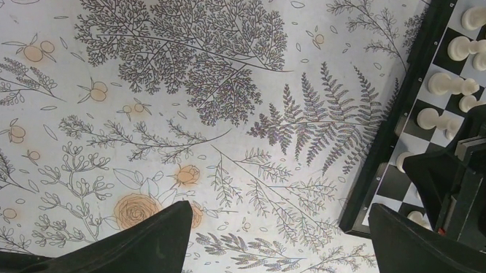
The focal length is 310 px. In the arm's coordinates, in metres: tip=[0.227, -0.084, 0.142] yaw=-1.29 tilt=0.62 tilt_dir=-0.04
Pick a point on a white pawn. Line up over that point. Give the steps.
White pawn: at (479, 16)
Going straight down, the gripper lands at: (249, 147)
Gap right in the picture ≈ 0.184 m
Gap up in the picture ≈ 0.108 m
Picture right, in the arm's axes = (cos(yaw), sin(yaw)) = (cos(-1.29), sin(-1.29)) = (0.277, -0.961)
Picture up, in the arm's axes = (-sin(yaw), cos(yaw)) = (0.961, 0.277)
Move = gap right × picture right + gap up × picture up = 0.184 × (0.277, -0.961) + 0.108 × (0.961, 0.277) = (0.155, -0.147) m
New position = tip + move = (0.227, -0.084) + (0.155, -0.147) = (0.382, -0.231) m
Distance to move = √(0.155² + (-0.147)²) = 0.214 m
Already lined up (within 0.02 m)? 0.214 ≥ 0.02, so no
